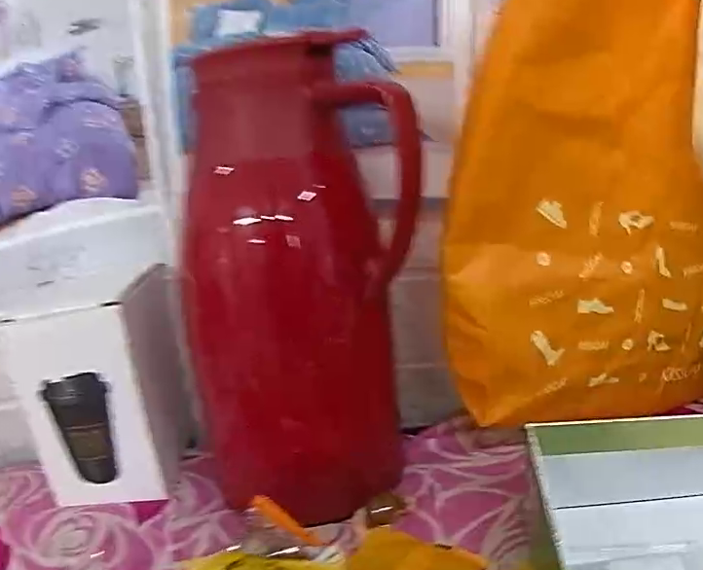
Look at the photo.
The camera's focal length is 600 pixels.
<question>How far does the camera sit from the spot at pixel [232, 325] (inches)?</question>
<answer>about 13.3 inches</answer>
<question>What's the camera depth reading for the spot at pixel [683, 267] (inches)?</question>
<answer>about 14.7 inches</answer>
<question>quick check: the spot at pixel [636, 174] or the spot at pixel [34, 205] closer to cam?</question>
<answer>the spot at pixel [636, 174]</answer>
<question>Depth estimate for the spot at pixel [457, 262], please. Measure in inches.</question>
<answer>about 13.3 inches</answer>
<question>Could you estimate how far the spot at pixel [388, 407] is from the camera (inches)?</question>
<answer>about 14.9 inches</answer>
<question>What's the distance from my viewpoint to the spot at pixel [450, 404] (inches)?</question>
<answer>about 19.0 inches</answer>
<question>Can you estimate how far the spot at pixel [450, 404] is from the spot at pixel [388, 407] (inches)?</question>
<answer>about 4.7 inches</answer>
